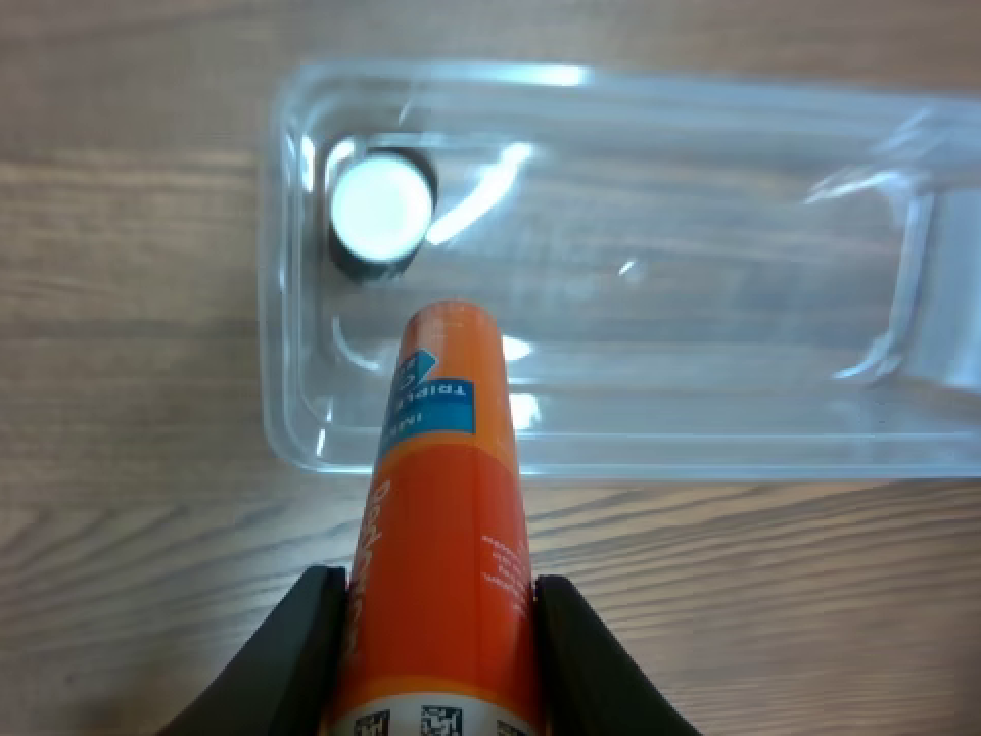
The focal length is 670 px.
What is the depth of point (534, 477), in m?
0.337
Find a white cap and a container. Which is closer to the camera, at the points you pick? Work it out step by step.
White cap: at (383, 205), depth ≈ 18.8 cm
Container: at (769, 262), depth ≈ 32.6 cm
Depths: 18.8 < 32.6
Closer: white cap
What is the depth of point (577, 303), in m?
0.320
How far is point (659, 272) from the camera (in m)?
0.321
